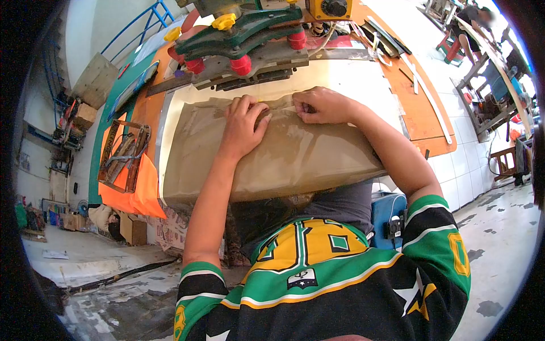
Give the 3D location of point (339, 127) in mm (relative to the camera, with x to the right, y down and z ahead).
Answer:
(143, -93, 392)

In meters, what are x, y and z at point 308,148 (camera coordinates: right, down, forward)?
(0.066, -0.039, 0.392)

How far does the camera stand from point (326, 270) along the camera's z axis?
24.5cm

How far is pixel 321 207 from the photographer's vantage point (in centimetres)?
48.9

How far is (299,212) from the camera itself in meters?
0.48

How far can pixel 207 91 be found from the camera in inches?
18.52

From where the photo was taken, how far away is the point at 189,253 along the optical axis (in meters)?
0.31

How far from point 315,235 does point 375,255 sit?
150 millimetres

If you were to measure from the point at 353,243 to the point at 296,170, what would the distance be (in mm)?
219

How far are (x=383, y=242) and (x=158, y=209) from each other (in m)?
0.85

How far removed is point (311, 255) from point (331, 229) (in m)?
0.10

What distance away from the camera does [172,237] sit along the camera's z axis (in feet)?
3.11

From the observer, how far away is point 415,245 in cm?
20.3

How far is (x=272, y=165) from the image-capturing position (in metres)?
0.40

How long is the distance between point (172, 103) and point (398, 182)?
68.9 cm

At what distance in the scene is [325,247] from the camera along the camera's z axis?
32.7 cm

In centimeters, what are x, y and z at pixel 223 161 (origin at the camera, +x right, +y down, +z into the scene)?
(-11.8, -0.9, 35.7)

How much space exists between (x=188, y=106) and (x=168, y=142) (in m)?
0.12
